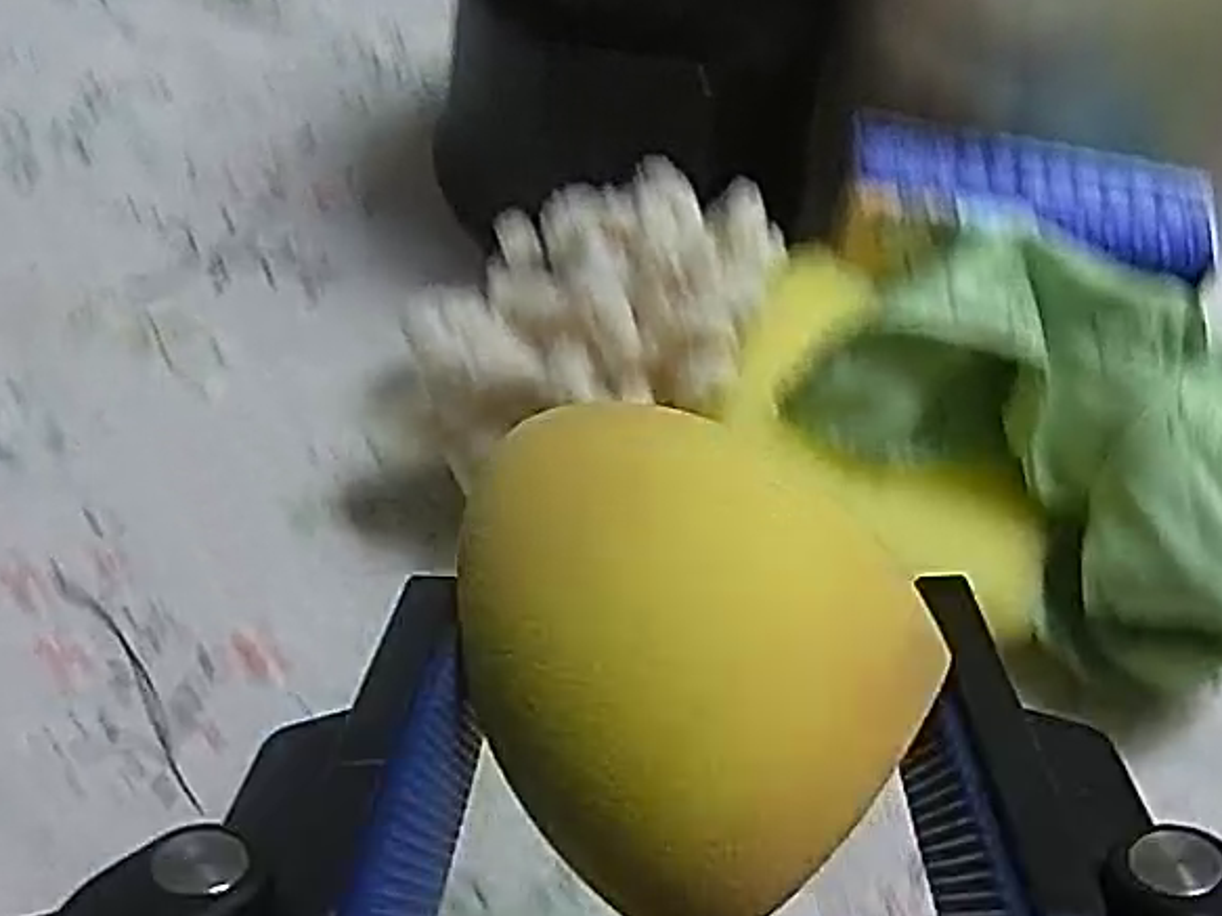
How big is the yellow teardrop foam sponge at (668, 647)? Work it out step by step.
Actual size ≈ 3.6 cm
Edges: (516, 792), (835, 489)
Apparent size = √((835 - 516)² + (792 - 489)²) = 440 px
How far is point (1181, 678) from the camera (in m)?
0.21
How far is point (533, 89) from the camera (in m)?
0.25
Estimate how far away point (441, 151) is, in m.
0.29
